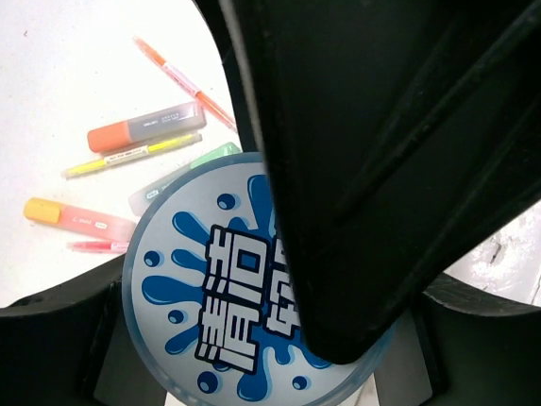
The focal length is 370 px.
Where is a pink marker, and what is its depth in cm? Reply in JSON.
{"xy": [76, 219], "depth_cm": 36.0}
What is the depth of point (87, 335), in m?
0.067
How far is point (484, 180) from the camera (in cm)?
6.1
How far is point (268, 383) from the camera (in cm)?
8.3
